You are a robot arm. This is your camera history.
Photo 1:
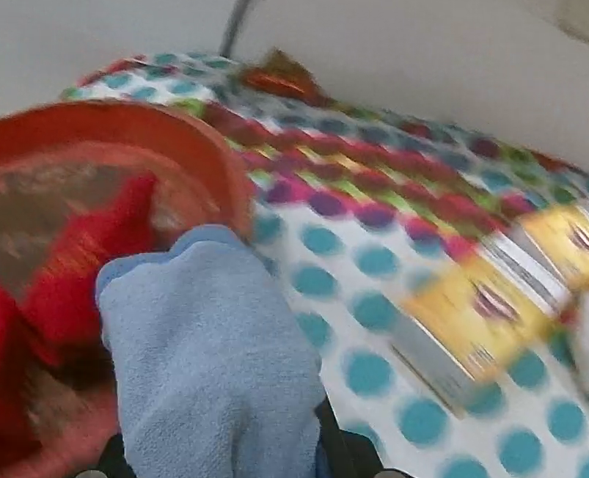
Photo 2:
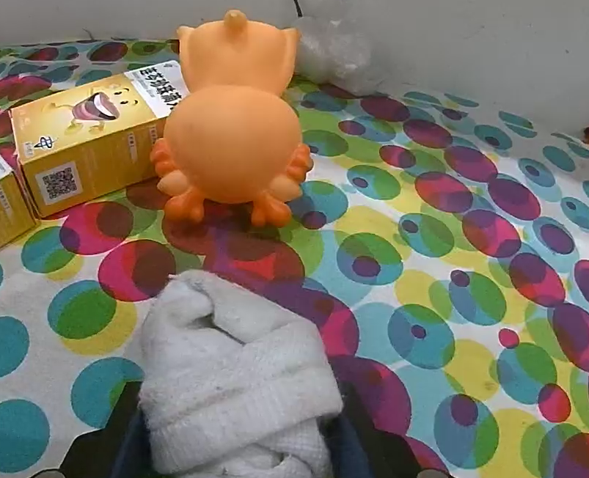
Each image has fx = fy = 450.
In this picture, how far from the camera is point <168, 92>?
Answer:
Around 18.3 centimeters
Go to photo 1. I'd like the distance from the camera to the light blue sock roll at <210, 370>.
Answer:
Around 8.9 centimeters
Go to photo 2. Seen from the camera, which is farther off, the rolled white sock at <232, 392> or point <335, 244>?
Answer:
Point <335, 244>
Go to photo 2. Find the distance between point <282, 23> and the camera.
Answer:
Around 27.2 centimeters
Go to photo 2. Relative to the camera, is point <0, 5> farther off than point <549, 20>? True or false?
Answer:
True
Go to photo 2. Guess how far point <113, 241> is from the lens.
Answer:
Around 16.1 centimeters
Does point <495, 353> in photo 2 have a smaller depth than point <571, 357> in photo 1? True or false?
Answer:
True
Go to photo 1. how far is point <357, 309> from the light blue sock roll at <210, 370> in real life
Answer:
Around 14.9 centimeters
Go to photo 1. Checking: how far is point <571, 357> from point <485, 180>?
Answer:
Around 15.2 centimeters
